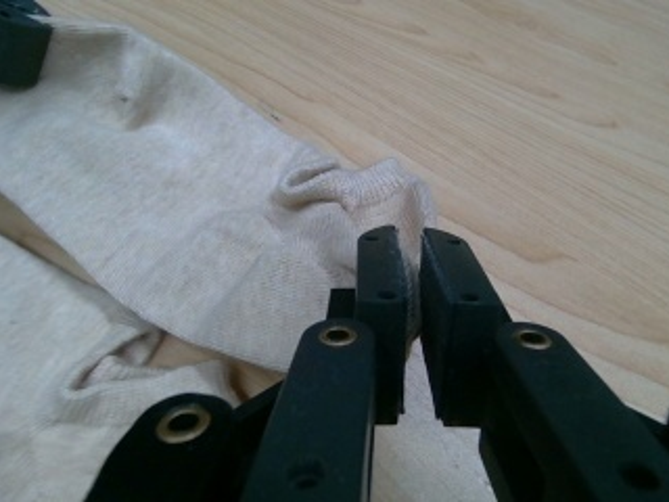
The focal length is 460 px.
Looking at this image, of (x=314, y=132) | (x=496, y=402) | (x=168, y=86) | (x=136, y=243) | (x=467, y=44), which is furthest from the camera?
(x=467, y=44)

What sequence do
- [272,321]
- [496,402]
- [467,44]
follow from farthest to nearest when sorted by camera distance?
[467,44], [272,321], [496,402]

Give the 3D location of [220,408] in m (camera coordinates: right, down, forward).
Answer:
(-0.015, 0.021, 0.063)

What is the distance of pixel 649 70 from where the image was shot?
24.7 centimetres

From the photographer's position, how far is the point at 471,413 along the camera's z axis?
0.08 m

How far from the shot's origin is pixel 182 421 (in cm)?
6.3

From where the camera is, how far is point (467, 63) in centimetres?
24.1

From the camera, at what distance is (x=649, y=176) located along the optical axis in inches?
7.62

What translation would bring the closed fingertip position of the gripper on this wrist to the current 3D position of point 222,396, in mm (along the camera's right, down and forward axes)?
(-45, 27, 3)

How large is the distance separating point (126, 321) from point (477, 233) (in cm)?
12.3

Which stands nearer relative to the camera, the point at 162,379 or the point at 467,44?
the point at 162,379

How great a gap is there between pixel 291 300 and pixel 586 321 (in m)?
0.11

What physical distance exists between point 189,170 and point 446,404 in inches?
4.62

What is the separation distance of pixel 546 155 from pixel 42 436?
20.5 centimetres

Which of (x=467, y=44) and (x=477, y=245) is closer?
(x=477, y=245)

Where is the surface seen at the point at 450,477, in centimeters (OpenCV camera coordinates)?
(3.2, 6.2, 12.1)

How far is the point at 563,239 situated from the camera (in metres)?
0.17

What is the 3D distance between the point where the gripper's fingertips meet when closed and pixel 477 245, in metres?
0.07

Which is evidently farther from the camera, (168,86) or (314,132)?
(314,132)

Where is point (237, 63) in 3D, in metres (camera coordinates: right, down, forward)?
(-0.048, -0.094, 0.233)

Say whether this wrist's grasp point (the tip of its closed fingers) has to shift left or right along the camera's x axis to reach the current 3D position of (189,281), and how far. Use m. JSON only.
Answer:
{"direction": "left", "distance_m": 0.055}

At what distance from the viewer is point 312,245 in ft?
0.36

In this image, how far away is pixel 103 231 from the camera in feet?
0.46

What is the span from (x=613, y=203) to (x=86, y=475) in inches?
7.94

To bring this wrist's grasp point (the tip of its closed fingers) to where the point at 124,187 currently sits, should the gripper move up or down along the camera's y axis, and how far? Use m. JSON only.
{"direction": "up", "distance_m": 0.029}

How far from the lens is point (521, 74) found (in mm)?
238

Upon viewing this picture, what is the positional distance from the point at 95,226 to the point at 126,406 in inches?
2.31
